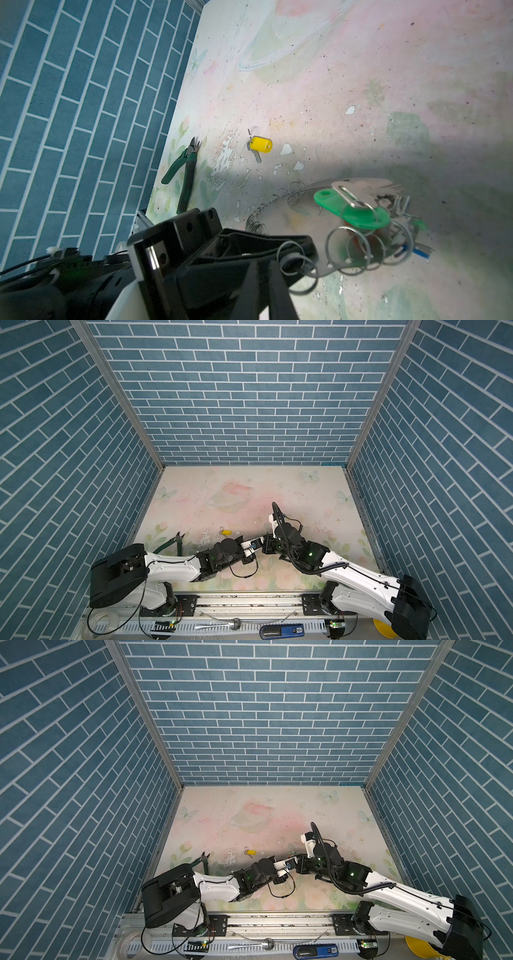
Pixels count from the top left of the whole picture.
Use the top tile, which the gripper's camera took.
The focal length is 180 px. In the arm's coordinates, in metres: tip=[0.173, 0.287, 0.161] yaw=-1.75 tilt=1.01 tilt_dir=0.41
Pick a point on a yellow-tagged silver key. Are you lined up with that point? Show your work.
Yellow-tagged silver key: at (261, 144)
Going straight down, the gripper lands at: (347, 250)
Error right in the picture ~ -0.117 m
Error up in the picture ~ 0.150 m
Picture right, in the arm's axes = (cos(yaw), sin(yaw)) = (cos(-1.75), sin(-1.75)) = (-0.178, -0.984)
Picture up, in the arm's axes = (-sin(yaw), cos(yaw)) = (0.984, -0.178)
Move = error right * picture right + error up * picture up = -0.117 * (-0.178, -0.984) + 0.150 * (0.984, -0.178) = (0.168, 0.088) m
Target = tip + move = (0.173, 0.287) + (0.168, 0.088) = (0.341, 0.375) m
Distance to move = sqrt(0.168**2 + 0.088**2) = 0.190 m
Lined up (within 0.02 m)? 0.190 >= 0.02, so no
